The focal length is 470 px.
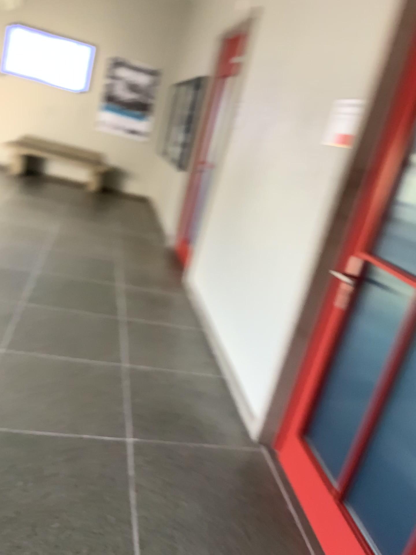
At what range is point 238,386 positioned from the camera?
9.24ft

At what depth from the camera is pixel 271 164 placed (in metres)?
3.04

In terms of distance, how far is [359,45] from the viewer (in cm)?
220

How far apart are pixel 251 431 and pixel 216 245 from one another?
1.89 meters

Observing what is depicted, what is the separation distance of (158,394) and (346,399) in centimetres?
100

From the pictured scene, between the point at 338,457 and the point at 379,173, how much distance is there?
1491mm

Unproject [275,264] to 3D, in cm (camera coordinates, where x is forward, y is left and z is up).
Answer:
(268, -38, 7)

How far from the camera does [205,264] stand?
4195mm

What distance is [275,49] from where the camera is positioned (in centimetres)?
335

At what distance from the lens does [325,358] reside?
212cm

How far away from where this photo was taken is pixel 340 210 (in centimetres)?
205

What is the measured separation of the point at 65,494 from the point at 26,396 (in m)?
0.64

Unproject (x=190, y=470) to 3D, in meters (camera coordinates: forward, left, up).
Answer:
(2.07, 0.08, -0.86)

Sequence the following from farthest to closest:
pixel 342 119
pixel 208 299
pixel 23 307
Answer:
pixel 208 299 > pixel 23 307 > pixel 342 119

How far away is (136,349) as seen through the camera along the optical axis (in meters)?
3.02

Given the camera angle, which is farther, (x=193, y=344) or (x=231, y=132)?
(x=231, y=132)

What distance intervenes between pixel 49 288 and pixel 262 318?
1761 millimetres

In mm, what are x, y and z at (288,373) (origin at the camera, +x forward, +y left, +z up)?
(2316, -392, -480)

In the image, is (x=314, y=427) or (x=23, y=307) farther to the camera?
(x=23, y=307)

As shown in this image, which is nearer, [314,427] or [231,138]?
[314,427]

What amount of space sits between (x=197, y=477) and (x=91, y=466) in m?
0.46

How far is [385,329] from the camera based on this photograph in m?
1.87

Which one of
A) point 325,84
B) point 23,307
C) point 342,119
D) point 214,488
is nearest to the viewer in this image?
point 214,488
